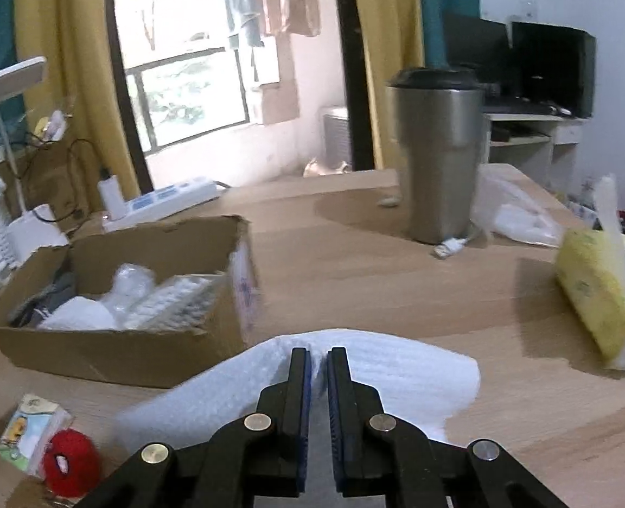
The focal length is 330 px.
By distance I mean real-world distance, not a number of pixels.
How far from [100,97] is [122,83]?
0.583ft

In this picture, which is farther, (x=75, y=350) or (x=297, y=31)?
(x=297, y=31)

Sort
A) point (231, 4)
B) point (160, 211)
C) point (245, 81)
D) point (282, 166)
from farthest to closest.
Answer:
point (282, 166), point (245, 81), point (231, 4), point (160, 211)

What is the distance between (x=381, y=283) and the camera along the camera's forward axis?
0.278m

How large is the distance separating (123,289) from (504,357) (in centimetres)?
30.0

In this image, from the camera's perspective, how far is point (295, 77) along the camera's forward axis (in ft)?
7.510

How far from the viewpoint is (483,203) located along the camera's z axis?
28.9 cm

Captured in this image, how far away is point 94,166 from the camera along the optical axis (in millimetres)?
528

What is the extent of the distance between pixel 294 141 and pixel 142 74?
1.295 metres

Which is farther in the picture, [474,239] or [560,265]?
[474,239]

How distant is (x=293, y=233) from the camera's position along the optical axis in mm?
371

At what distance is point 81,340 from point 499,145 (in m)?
1.306

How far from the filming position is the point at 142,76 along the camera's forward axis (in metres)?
1.881

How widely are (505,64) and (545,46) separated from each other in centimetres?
25.4

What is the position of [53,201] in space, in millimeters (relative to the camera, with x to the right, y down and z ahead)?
(-468, -101, 467)

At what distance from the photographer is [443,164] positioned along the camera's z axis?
0.268 metres

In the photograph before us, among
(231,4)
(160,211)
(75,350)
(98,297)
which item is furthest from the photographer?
(231,4)

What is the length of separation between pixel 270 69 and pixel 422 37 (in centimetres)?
171.4

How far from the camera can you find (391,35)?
779 mm

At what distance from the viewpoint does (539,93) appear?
1.218 metres

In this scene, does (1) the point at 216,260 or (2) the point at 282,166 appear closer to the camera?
(1) the point at 216,260

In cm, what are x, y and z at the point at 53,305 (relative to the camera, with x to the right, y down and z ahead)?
(-25.6, 4.7, 25.5)

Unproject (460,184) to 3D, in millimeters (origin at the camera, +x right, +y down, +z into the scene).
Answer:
(133, -64, 277)
